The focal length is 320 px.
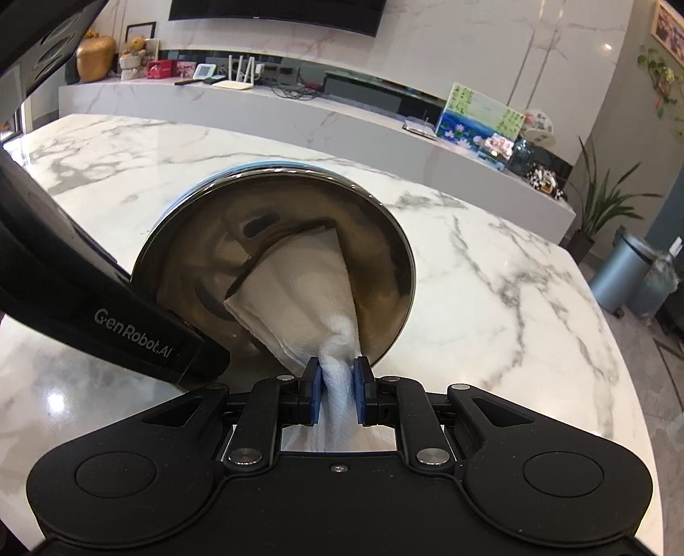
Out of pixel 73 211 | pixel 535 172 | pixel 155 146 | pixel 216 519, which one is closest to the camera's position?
pixel 216 519

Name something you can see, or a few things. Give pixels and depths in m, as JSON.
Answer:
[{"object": "towel", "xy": [299, 295], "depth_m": 0.135}]

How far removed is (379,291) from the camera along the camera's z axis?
145mm

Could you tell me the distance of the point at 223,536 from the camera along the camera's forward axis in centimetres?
3.6

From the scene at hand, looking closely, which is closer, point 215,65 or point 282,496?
point 282,496

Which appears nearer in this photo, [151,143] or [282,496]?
[282,496]

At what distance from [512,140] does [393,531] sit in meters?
1.659

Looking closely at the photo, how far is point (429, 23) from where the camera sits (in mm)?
1047

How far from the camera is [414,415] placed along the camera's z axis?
0.073m

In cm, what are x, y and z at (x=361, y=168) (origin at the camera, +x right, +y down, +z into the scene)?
(3.2, -18.6, 47.1)

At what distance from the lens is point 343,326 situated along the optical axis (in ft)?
0.440

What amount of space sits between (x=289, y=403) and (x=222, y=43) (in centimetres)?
188.1

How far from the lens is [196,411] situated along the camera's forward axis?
0.233 feet

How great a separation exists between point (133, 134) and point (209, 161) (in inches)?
7.99

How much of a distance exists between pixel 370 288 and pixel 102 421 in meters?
0.163

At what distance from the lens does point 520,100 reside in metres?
1.173

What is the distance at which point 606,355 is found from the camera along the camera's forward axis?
0.941 feet

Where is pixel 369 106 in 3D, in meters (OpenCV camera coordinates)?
(0.145, -0.919, 1.428)
